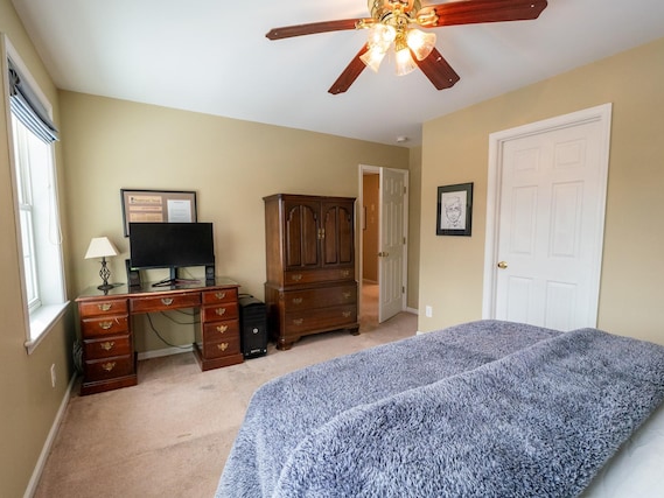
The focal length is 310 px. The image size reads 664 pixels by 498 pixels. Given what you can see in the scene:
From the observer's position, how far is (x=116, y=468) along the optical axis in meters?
1.63

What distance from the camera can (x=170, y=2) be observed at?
5.20 feet

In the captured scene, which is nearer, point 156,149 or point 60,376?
point 60,376

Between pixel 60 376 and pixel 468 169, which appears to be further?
pixel 468 169

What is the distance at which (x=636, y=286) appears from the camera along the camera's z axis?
202 centimetres

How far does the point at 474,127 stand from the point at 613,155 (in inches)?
44.2

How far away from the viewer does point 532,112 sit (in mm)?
2507

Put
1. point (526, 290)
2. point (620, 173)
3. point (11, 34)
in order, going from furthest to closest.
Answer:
point (526, 290), point (620, 173), point (11, 34)

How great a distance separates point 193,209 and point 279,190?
97 cm

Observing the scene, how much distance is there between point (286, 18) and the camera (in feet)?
5.63

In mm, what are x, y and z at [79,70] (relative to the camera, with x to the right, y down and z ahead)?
(-1856, -1314, 2250)

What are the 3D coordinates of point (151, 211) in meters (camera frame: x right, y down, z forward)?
(-1.73, -0.36, 2.92)

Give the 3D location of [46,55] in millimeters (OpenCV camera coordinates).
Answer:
(-1918, -1299, 2051)

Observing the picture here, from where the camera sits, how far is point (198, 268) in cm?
316

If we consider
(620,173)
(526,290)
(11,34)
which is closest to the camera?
(11,34)

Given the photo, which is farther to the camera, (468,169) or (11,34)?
(468,169)

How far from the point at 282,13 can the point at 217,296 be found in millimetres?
2182

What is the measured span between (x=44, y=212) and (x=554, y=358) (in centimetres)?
321

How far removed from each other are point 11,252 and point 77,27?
4.43 feet

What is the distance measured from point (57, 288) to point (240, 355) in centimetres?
152

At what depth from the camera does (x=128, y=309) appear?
2477 millimetres

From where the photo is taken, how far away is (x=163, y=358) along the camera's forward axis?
9.91ft

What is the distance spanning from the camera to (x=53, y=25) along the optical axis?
5.78 feet
